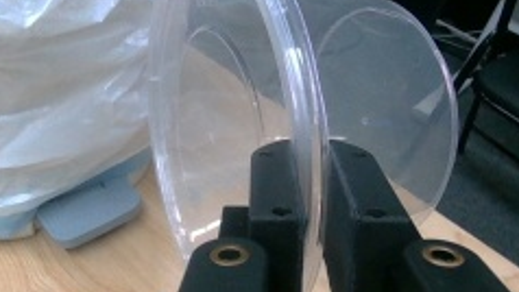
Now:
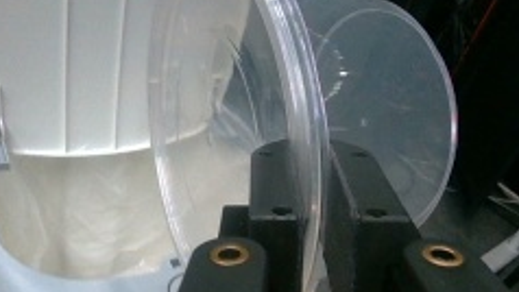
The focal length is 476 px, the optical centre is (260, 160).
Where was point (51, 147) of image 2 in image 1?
out of view
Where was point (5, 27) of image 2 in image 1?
out of view
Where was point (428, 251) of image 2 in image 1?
on the gripper
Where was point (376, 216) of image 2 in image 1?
on the gripper
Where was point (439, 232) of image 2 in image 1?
hidden
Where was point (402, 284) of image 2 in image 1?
on the gripper
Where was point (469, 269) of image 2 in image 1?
on the gripper
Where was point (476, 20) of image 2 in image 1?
out of view
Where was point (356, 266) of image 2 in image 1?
on the gripper
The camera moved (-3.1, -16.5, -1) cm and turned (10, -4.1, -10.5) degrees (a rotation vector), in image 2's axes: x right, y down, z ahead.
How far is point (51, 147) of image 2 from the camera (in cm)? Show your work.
Match in image 1: out of view, so can't triangulate
Depth ≈ 30.0 cm
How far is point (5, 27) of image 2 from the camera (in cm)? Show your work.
Match in image 1: out of view, so can't triangulate
Depth ≈ 24.7 cm
